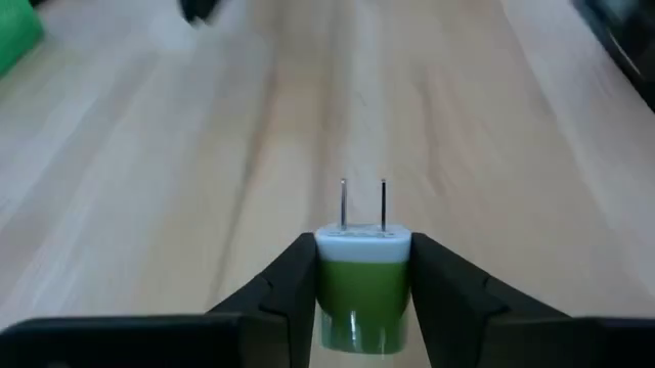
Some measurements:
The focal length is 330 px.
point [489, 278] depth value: 0.074 meters
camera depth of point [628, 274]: 0.127 meters
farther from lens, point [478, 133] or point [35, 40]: Point [35, 40]
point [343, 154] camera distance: 0.199 meters
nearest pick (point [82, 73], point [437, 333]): Point [437, 333]
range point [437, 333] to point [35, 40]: 0.624 meters
